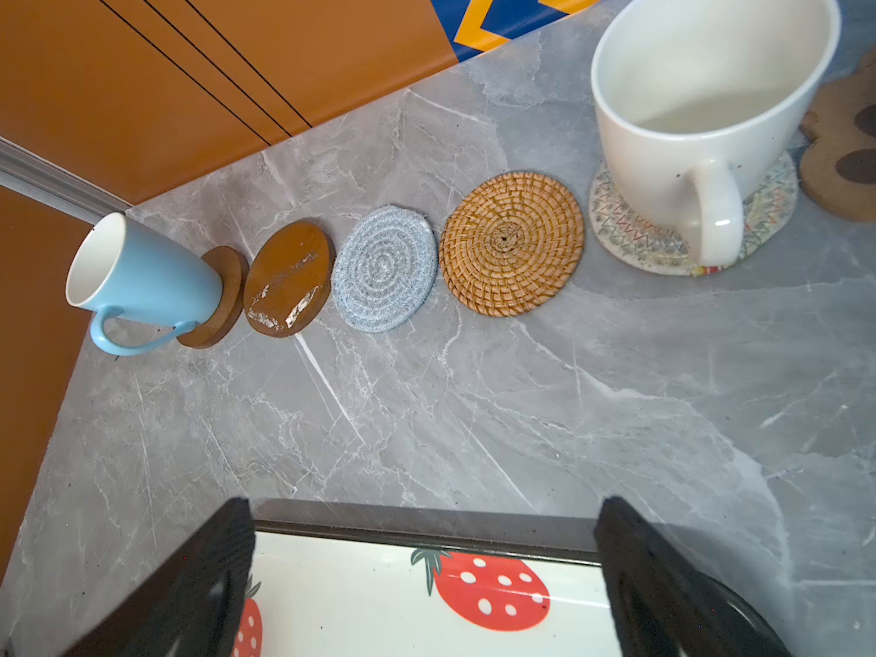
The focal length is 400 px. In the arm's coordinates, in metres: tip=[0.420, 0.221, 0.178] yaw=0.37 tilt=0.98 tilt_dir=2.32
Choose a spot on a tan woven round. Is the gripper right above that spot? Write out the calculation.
Tan woven round: at (511, 244)
Spot straight below the gripper: (563, 495)
Gap right in the picture ≈ -0.014 m
Gap up in the picture ≈ 0.154 m
Picture right, in the arm's axes = (cos(yaw), sin(yaw)) = (cos(0.37), sin(0.37)) = (0.932, 0.362)
Picture up, in the arm's axes = (-sin(yaw), cos(yaw)) = (-0.362, 0.932)
Move = gap right · picture right + gap up · picture up = -0.014 · (0.932, 0.362) + 0.154 · (-0.362, 0.932) = (-0.069, 0.138) m
Goal = tip + move = (0.420, 0.221) + (-0.069, 0.138) = (0.351, 0.359) m
Length of the move = √((-0.069)² + 0.138²) = 0.154 m
Lined up (within 0.02 m)? 0.154 ≥ 0.02, so no
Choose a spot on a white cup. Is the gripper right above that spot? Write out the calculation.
White cup: at (705, 93)
Spot straight below the gripper: (563, 495)
Gap right in the picture ≈ 0.106 m
Gap up in the picture ≈ 0.178 m
Picture right, in the arm's axes = (cos(yaw), sin(yaw)) = (cos(0.37), sin(0.37)) = (0.932, 0.362)
Picture up, in the arm's axes = (-sin(yaw), cos(yaw)) = (-0.362, 0.932)
Move = gap right · picture right + gap up · picture up = 0.106 · (0.932, 0.362) + 0.178 · (-0.362, 0.932) = (0.034, 0.204) m
Goal = tip + move = (0.420, 0.221) + (0.034, 0.204) = (0.454, 0.425) m
Length of the move = √(0.034² + 0.204²) = 0.207 m
Lined up (within 0.02 m)? 0.207 ≥ 0.02, so no
